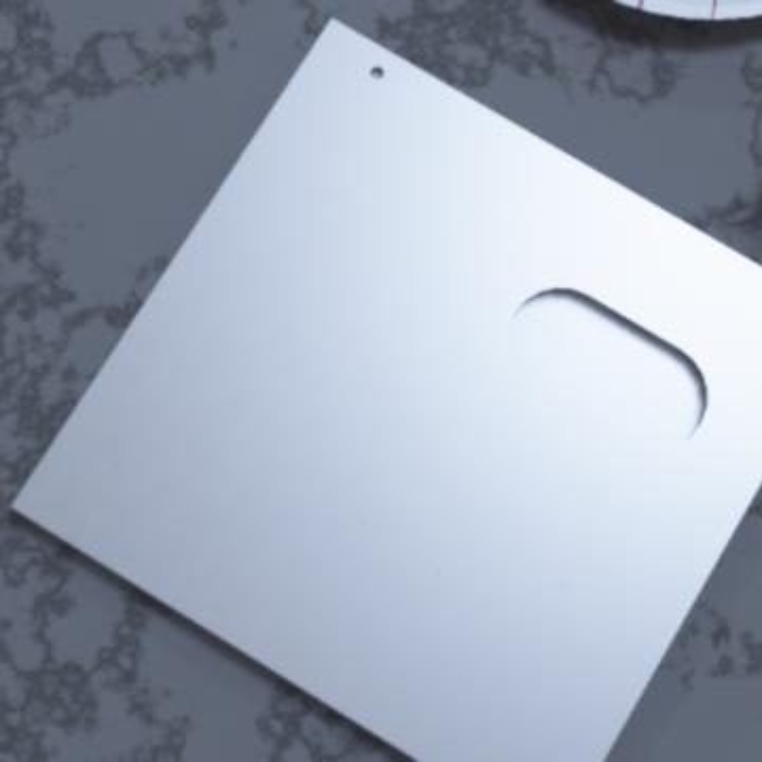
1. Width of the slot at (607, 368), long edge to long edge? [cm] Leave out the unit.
3.3
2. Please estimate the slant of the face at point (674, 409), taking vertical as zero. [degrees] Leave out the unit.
90
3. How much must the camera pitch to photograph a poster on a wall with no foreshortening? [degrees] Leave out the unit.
80
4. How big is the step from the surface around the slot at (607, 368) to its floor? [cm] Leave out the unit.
0.6
